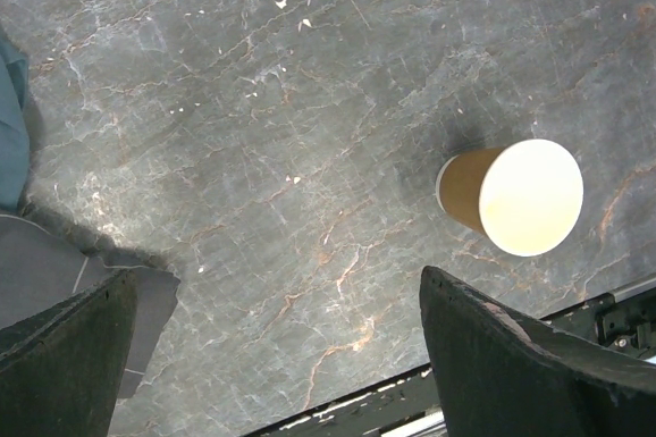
the kraft cup at column 506, row 188 lateral side relative to the gripper = Right.
forward distance from the fingertips along the gripper's axis to the kraft cup at column 506, row 188 = 6.4 inches.
